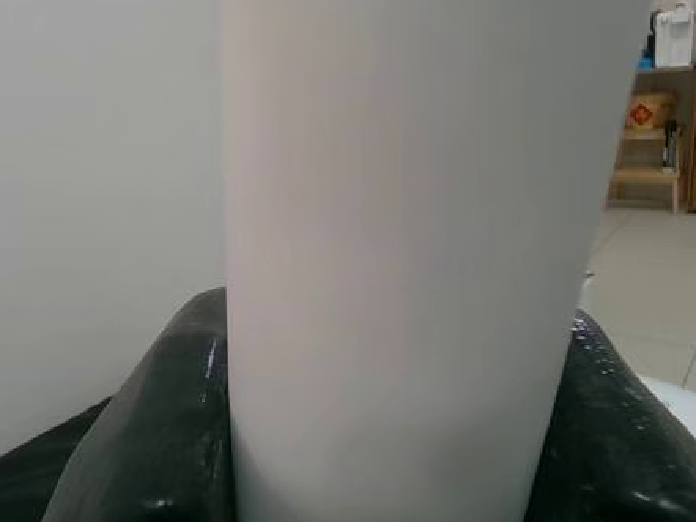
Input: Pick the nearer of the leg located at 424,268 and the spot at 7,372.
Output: leg located at 424,268
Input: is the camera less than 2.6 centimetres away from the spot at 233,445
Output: no
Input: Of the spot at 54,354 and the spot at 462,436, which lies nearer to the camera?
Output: spot at 462,436
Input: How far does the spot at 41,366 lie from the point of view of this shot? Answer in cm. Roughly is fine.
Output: 64
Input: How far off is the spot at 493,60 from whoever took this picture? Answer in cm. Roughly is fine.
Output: 5
